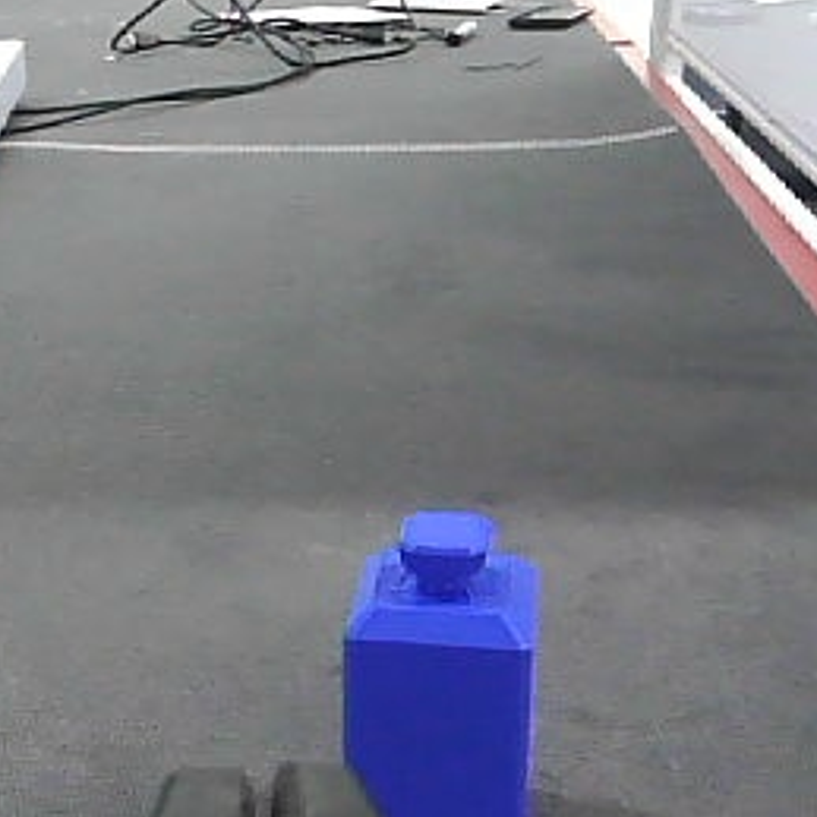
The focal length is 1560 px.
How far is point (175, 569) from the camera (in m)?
0.578
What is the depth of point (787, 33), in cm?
116.0
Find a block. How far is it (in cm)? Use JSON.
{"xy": [446, 708], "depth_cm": 38.1}
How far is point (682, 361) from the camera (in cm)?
77.8
